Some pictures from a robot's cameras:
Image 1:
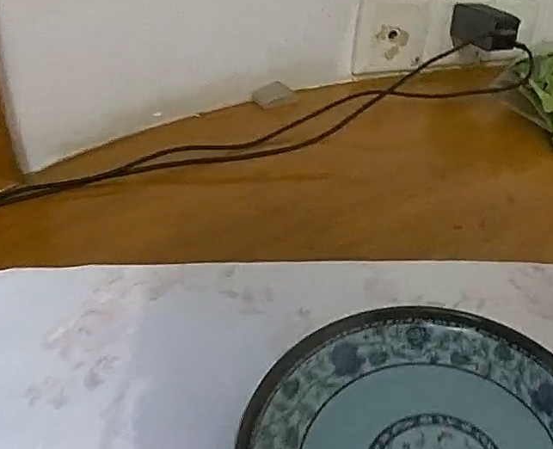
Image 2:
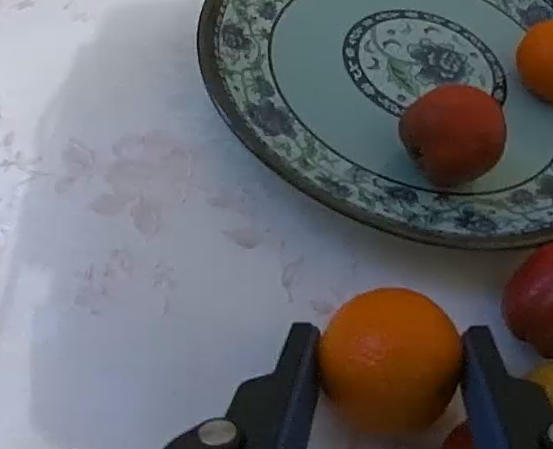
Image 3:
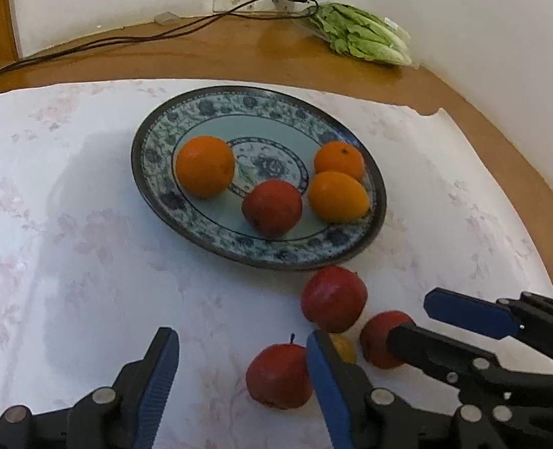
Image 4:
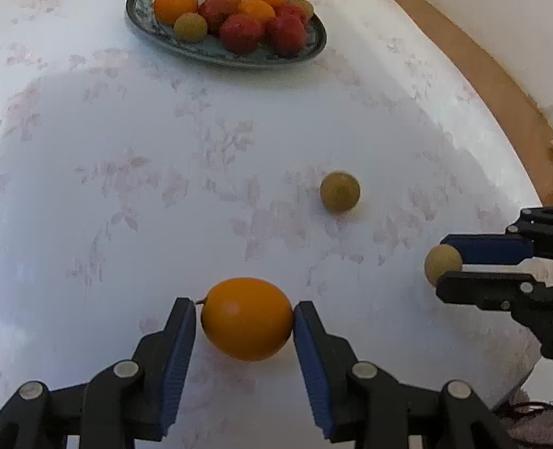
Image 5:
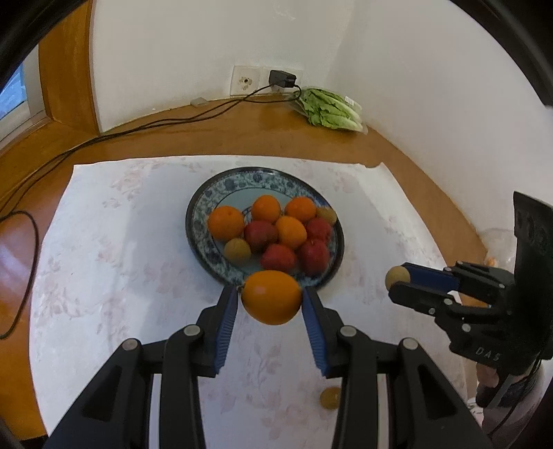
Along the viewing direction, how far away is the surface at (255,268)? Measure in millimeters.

205 millimetres

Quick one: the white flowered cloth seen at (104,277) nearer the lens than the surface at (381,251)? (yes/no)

yes

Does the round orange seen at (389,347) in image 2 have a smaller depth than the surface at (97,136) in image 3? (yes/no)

yes

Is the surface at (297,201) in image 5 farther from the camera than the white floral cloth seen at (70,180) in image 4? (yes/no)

yes

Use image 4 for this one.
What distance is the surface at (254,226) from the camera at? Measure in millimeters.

169 millimetres

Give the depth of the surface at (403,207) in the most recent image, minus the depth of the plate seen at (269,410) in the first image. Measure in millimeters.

123 millimetres

